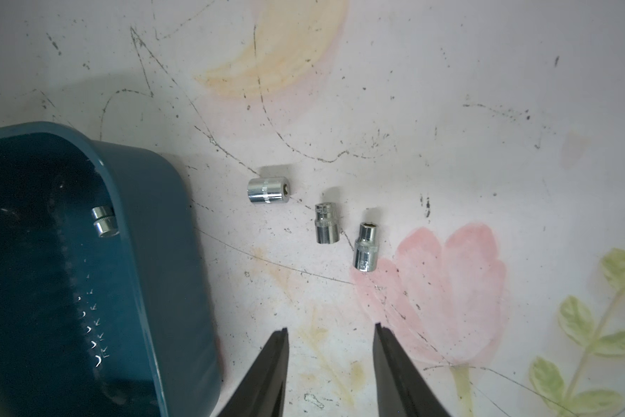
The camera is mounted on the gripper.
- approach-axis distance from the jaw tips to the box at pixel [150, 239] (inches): 2.3
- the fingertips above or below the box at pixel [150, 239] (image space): below
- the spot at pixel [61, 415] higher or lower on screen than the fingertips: lower
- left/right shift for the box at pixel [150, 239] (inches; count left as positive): 4.3
